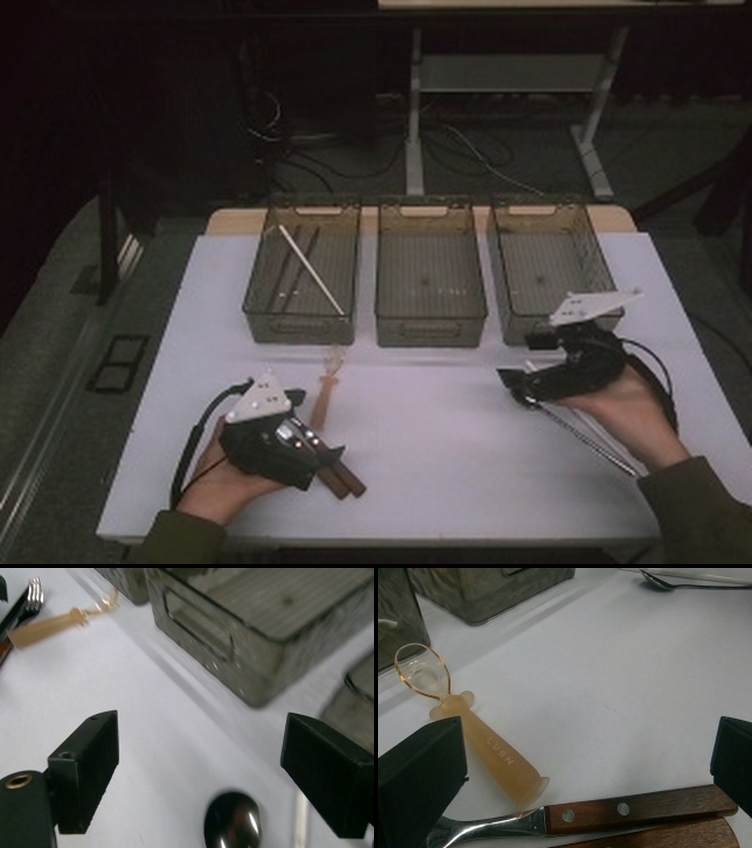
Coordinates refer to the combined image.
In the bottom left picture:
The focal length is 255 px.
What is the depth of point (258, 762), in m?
0.186
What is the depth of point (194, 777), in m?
0.184
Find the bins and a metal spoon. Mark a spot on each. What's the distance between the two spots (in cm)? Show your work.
Bins: pixel (231, 642), depth ≈ 17.6 cm
Metal spoon: pixel (234, 823), depth ≈ 15.1 cm
Offset in the image plane ≈ 11.4 cm
Depth offset = 17.6 - 15.1 = 2.5 cm
Total distance = √(offset in the image plane² + depth offset²) = √(11.4² + 2.5²) = 11.7 cm
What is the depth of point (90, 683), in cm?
24.2
